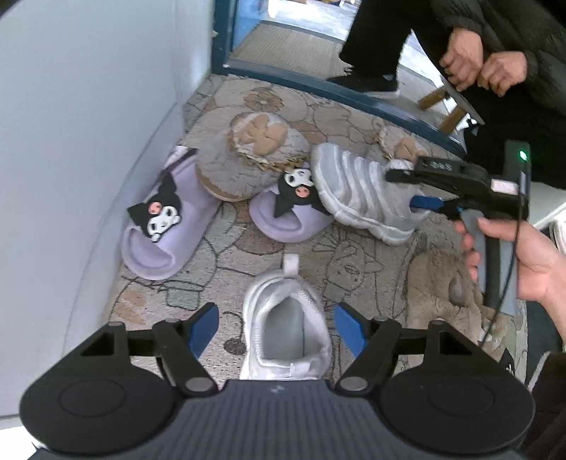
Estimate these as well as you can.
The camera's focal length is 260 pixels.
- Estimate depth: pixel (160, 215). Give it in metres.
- about 0.30 metres
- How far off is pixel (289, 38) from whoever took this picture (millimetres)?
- about 776 millimetres
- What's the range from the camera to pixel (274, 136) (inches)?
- about 13 inches
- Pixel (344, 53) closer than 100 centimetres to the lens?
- yep
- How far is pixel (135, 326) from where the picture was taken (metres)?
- about 0.30 metres
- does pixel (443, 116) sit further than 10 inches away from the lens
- yep
